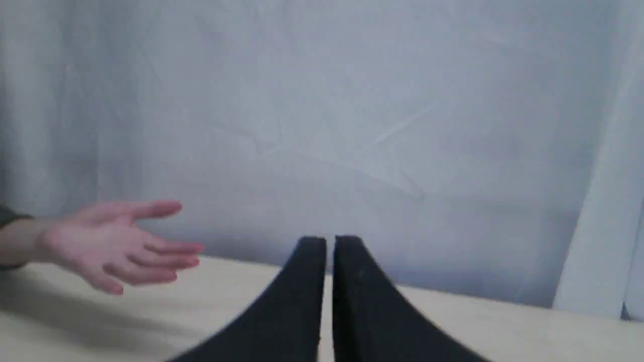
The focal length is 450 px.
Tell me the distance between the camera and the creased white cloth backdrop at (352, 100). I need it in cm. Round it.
69 cm
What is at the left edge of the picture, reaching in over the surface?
A person's open hand
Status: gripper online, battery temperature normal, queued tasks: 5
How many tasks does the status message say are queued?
5 tasks
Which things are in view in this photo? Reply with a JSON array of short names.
["human hand", "dark sleeve", "pale tabletop", "hanging cloth backdrop", "dark gripper fingers"]
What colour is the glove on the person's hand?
The person's hand is bare, with no glove on it.
